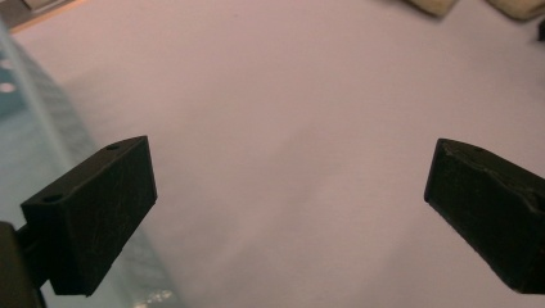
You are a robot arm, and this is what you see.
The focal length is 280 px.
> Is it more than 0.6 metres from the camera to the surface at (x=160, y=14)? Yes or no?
No.
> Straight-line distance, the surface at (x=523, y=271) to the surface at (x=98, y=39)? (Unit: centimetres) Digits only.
34.1
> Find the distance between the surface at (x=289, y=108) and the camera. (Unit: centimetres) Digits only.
23.9
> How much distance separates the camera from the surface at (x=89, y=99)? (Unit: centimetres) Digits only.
24.1
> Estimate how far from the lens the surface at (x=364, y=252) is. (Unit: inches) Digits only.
7.4
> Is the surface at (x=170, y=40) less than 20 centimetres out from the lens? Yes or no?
No.
